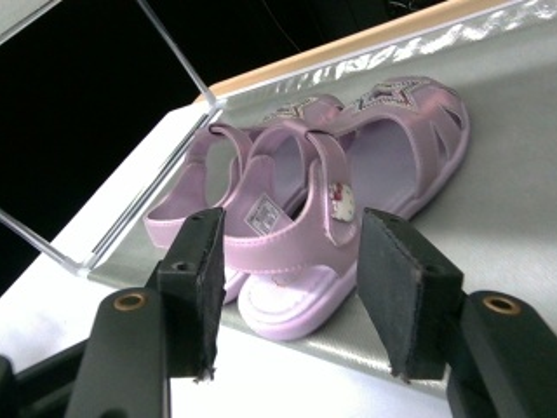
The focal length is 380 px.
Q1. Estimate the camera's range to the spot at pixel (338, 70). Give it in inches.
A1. about 14 in

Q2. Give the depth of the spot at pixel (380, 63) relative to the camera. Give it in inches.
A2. about 13 in

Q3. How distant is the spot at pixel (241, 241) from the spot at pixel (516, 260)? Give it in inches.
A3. about 4 in

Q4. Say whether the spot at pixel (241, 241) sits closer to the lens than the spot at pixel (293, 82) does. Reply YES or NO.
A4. YES

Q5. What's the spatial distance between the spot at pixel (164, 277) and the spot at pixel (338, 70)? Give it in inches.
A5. about 13 in

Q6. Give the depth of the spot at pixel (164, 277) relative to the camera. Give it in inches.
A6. about 3 in

